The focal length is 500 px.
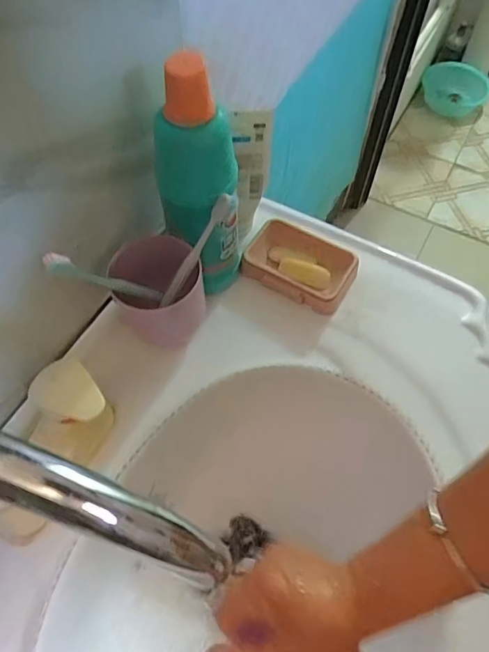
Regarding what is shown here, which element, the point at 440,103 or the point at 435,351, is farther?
the point at 440,103

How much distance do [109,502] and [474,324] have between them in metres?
0.465

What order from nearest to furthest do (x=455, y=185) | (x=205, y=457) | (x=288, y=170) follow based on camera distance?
1. (x=205, y=457)
2. (x=288, y=170)
3. (x=455, y=185)

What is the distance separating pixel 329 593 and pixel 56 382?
0.263m

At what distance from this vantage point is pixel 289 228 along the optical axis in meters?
0.570

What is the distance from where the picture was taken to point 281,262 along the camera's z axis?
1.856 feet

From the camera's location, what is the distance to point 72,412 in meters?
0.389

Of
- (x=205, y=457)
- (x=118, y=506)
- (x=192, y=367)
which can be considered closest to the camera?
(x=118, y=506)

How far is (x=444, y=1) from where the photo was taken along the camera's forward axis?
57.15 inches

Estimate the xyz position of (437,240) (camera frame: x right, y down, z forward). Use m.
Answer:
(0.575, -0.255, 1.488)

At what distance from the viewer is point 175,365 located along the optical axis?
20.31 inches

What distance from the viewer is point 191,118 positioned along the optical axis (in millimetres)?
389

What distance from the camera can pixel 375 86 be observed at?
1.181 metres

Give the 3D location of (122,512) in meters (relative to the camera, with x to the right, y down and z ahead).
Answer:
(-0.046, 0.071, 0.189)

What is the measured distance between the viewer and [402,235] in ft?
4.955

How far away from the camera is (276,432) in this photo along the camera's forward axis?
60.9 centimetres

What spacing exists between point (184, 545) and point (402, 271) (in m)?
0.444

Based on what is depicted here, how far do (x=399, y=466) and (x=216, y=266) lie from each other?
32.2 cm

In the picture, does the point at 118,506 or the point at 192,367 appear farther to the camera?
the point at 192,367

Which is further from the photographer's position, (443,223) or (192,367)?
(443,223)

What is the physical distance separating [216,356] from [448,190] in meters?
1.322

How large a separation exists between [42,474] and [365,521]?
521 millimetres

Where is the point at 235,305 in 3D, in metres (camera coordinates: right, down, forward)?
(-0.010, -0.022, 0.541)
